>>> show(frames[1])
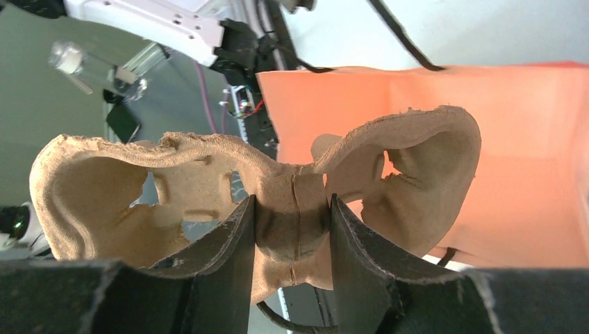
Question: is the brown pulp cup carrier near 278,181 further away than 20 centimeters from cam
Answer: nope

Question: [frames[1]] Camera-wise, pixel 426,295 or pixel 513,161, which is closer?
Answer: pixel 426,295

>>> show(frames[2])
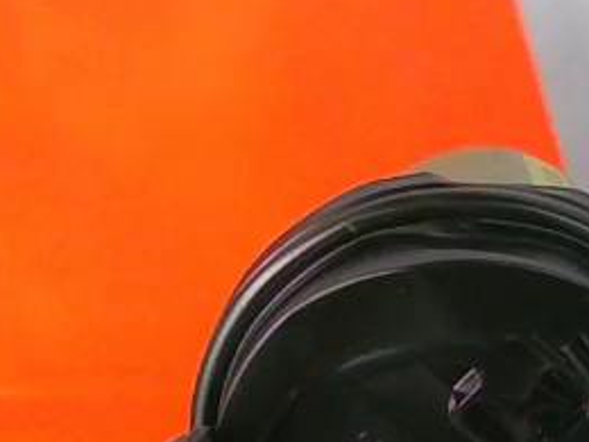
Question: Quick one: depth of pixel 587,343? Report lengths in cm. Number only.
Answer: 13.1

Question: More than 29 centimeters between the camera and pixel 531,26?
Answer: yep

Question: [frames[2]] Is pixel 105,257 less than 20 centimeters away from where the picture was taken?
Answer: nope

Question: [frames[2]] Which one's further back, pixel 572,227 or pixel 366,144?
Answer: pixel 366,144

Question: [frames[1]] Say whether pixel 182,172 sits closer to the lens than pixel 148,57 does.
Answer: yep

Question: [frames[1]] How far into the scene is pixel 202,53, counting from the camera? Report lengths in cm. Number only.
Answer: 46.1

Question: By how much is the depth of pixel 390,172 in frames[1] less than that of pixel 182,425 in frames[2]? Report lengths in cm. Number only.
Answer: 13.3

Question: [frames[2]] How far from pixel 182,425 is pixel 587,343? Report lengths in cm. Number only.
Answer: 20.3

